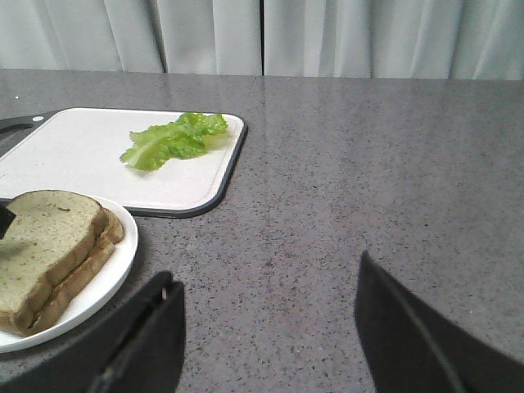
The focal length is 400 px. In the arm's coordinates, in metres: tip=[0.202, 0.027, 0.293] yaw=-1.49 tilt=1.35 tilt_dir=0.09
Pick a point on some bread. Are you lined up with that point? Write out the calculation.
Bread: pixel (62, 237)
Going straight down, the gripper lands: below the image
Gap right in the image ≈ -0.183 m
Gap up in the image ≈ 0.192 m
Image right, in the arm's axes = (cos(yaw), sin(yaw)) = (cos(-1.49), sin(-1.49)) = (0.081, -0.997)
Image up, in the arm's axes = (-sin(yaw), cos(yaw)) = (0.997, 0.081)
Move = gap right · image right + gap up · image up = -0.183 · (0.081, -0.997) + 0.192 · (0.997, 0.081) = (0.177, 0.198) m
New position = tip + move = (0.202, 0.027) + (0.177, 0.198) = (0.379, 0.225) m
Length of the move = √(0.177² + 0.198²) = 0.266 m
Lined up (within 0.02 m)? 0.266 ≥ 0.02, so no
